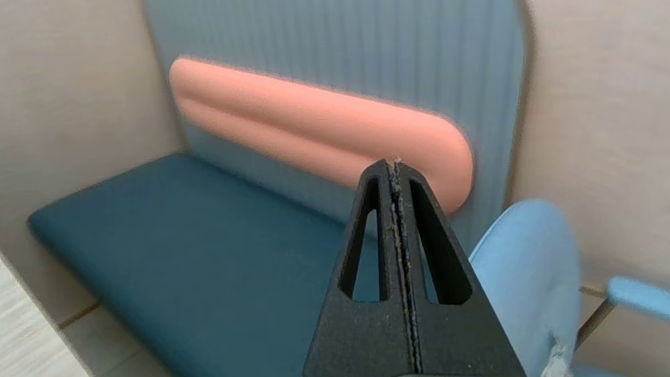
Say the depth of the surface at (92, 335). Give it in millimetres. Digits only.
1462
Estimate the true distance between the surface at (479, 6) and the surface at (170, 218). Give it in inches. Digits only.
38.5
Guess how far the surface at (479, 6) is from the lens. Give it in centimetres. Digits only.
65.6
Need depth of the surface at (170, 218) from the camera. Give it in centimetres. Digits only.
121.8
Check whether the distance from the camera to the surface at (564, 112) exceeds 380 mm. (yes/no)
yes
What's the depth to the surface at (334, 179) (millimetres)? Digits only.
1060
